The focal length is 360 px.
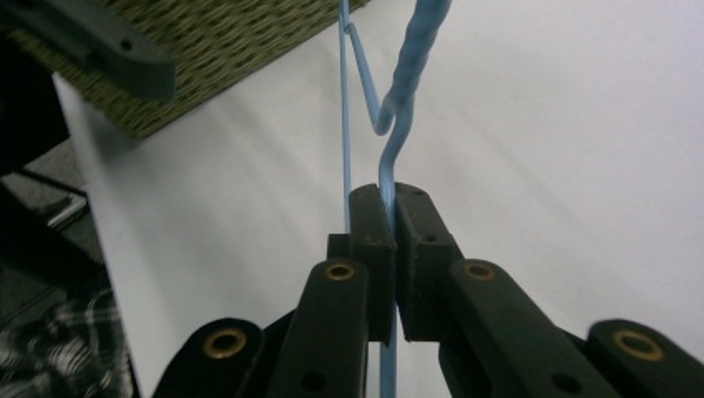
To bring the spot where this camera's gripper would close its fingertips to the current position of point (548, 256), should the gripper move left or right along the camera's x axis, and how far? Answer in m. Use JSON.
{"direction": "right", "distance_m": 0.105}

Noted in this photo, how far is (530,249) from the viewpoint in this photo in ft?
0.692

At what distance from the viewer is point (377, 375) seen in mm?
199

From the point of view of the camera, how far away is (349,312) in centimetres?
6.1

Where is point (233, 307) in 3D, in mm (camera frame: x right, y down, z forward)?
(-76, 71, 233)

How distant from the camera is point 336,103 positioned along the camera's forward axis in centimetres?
29.0

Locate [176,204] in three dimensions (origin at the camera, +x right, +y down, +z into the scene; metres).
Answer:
(-0.135, 0.005, 0.278)

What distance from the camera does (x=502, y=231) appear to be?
0.718 ft

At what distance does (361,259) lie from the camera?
7.9 centimetres

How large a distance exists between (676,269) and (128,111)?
383 millimetres

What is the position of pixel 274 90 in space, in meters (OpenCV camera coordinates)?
(-0.066, -0.093, 0.309)

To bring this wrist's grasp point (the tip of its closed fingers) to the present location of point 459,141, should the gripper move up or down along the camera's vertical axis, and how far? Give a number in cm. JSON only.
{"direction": "up", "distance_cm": 4.6}

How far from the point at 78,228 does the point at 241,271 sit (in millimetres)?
1124

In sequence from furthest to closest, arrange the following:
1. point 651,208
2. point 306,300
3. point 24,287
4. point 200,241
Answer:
point 24,287
point 200,241
point 651,208
point 306,300

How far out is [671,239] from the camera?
19.8 cm

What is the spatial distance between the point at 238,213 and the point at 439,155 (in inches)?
5.89

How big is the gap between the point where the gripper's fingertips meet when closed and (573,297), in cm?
14.7

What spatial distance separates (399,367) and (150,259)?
19.0 centimetres

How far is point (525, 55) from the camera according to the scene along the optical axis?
0.895ft

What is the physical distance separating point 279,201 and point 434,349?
14.1cm

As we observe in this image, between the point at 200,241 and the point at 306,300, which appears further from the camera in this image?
the point at 200,241

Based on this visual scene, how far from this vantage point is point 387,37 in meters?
0.310

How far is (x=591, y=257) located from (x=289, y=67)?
0.268 meters

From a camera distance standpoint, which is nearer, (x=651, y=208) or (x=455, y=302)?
(x=455, y=302)

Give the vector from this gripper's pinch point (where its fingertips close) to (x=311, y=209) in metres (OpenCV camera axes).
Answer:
(-0.037, 0.001, 0.140)

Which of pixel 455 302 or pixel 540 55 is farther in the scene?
pixel 540 55

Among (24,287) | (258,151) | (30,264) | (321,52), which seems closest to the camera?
(258,151)
